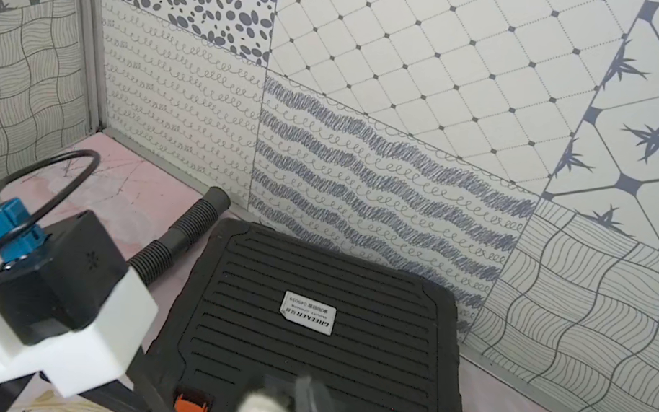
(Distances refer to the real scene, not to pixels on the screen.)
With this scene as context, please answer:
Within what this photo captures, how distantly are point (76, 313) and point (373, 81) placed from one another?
559 millimetres

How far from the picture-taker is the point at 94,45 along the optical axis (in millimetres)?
875

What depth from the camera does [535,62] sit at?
1.809 ft

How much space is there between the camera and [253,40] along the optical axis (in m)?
0.713

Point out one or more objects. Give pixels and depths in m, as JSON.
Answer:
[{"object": "ribbed case", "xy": [388, 314], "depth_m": 0.683}]

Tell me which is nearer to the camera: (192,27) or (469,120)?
(469,120)

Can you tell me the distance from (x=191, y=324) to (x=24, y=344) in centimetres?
45.8

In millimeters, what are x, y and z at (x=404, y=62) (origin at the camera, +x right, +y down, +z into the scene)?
(95, -176, 621)

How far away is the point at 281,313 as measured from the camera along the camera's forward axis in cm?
64.4

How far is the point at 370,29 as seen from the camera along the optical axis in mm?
619

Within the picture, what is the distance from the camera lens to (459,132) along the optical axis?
0.633m

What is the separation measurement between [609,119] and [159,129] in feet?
2.407

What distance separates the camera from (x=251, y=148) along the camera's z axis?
82.0 cm

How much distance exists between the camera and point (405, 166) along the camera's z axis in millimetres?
694

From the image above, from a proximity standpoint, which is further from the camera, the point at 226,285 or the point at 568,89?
the point at 226,285

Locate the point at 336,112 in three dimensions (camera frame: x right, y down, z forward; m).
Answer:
(0.008, -0.132, 0.705)

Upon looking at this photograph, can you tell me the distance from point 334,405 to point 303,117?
0.371 m
